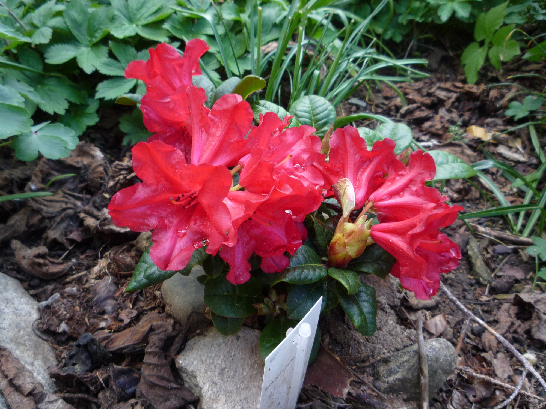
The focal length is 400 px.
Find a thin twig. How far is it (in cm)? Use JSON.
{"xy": [497, 382], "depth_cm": 21.0}
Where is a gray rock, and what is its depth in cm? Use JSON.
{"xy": [407, 368], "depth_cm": 20.4}
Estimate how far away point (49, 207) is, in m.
0.264
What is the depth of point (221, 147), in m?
0.158
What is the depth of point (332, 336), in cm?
21.7
